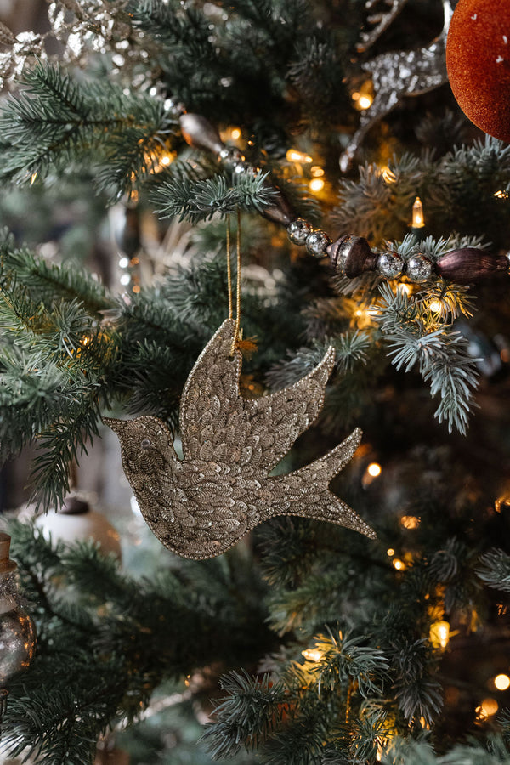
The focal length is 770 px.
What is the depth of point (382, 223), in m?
0.436
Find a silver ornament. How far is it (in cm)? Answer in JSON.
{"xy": [232, 457], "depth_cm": 39.4}
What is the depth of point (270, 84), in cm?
47.1
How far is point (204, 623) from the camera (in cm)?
51.3
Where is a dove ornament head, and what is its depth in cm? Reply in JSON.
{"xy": [143, 441], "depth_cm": 38.9}
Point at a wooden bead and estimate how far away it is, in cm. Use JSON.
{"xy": [352, 256], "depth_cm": 36.9}
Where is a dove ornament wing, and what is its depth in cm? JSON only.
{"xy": [240, 415], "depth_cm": 39.8}
